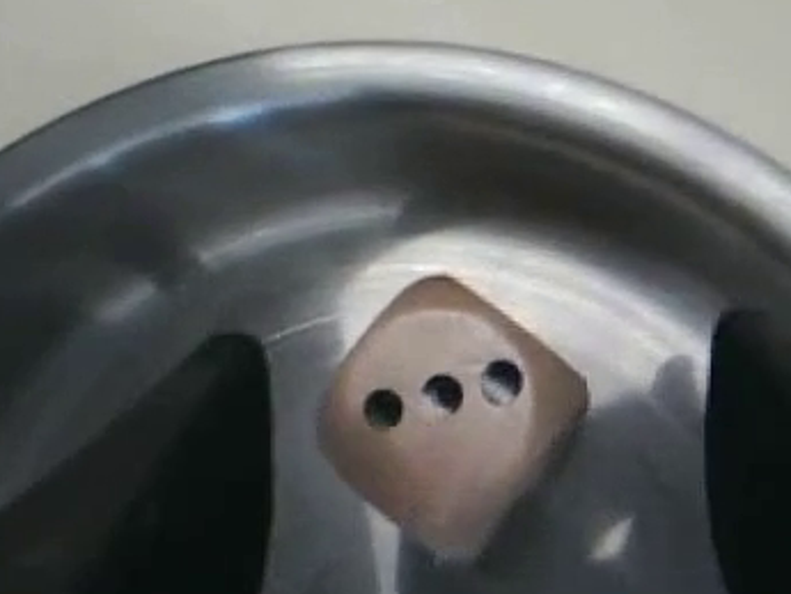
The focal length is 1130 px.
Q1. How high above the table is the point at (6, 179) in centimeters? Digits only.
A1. 4.4

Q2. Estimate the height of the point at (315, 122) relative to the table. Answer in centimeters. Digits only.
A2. 3.7

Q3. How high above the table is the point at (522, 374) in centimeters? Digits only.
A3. 2.4

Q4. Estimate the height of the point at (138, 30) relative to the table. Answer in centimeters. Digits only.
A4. 0.0

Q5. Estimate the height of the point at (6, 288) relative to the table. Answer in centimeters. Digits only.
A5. 3.1

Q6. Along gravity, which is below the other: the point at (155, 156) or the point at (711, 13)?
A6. point at (711, 13)

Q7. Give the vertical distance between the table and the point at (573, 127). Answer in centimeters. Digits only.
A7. 4.1

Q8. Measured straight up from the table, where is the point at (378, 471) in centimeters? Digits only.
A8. 2.6

